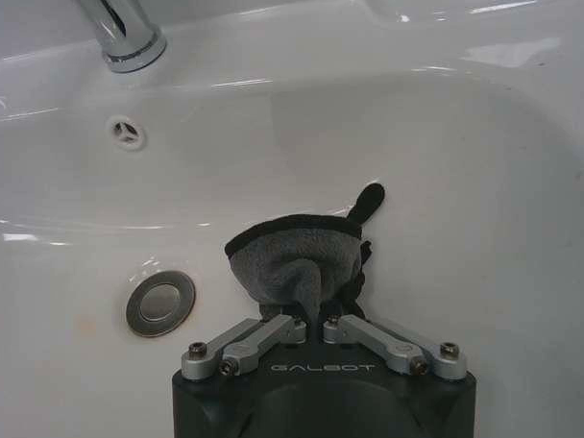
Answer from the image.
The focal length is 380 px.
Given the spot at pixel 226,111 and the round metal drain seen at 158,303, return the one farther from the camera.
The round metal drain seen at 158,303.
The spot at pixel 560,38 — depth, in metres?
Approx. 0.200 metres.
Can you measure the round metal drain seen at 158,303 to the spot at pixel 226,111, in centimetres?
Approx. 16.3 centimetres.
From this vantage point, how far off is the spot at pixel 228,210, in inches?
Approx. 12.3 inches.
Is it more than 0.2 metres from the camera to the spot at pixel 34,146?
Yep.
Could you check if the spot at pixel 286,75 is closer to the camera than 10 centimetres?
Nope.
